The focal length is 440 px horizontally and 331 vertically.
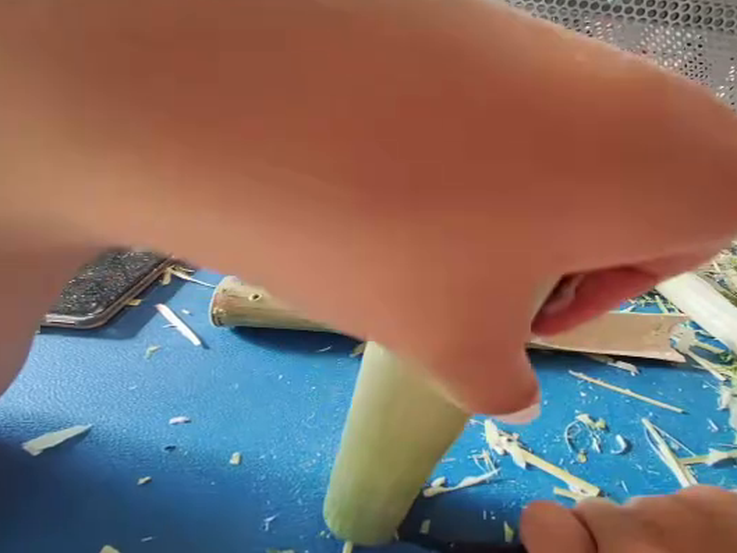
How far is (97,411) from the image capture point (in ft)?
0.731

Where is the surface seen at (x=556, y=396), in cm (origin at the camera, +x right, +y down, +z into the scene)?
(10.3, 8.8, 23.5)

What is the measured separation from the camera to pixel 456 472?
19.5cm

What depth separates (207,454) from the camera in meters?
0.203

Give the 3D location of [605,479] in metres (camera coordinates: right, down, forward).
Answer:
(0.107, 0.121, 0.193)

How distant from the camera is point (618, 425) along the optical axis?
0.219 m

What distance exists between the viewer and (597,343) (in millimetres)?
269

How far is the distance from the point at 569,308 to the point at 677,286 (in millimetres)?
289

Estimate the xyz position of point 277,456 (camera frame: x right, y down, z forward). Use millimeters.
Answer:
(-38, 103, 202)

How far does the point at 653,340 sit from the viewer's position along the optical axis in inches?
10.61

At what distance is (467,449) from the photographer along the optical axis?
20.7cm

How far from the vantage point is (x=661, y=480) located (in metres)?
0.193

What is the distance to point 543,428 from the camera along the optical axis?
0.217 metres
